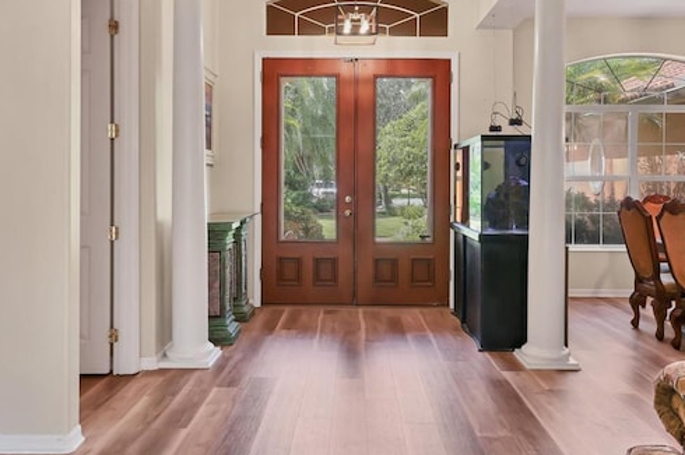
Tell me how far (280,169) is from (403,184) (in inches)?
48.7

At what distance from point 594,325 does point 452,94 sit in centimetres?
253

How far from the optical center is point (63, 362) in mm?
2863

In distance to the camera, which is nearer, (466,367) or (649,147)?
(466,367)

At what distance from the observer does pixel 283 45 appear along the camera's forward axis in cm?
618

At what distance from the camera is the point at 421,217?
6.29 metres

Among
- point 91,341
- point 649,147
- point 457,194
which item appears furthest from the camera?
point 649,147

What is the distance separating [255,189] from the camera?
20.4ft

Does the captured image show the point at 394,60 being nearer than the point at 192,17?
No

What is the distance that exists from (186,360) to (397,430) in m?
1.68

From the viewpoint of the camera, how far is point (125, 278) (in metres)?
4.03

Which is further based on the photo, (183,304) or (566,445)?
(183,304)

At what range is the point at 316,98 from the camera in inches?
245

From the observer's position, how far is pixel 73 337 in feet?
9.58

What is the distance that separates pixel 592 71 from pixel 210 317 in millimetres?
4834

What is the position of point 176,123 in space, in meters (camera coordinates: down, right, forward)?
(-0.68, -1.09, 4.12)

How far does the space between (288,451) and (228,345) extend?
2.03m

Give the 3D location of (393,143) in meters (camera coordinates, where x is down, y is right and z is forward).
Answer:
(-0.84, 0.51, 6.24)

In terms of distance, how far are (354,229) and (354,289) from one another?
0.60m

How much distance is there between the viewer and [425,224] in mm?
6304

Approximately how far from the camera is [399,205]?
20.6 ft

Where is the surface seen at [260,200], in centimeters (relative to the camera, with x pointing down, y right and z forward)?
(-27, -81, 627)

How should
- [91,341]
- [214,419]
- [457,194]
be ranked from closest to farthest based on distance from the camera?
1. [214,419]
2. [91,341]
3. [457,194]
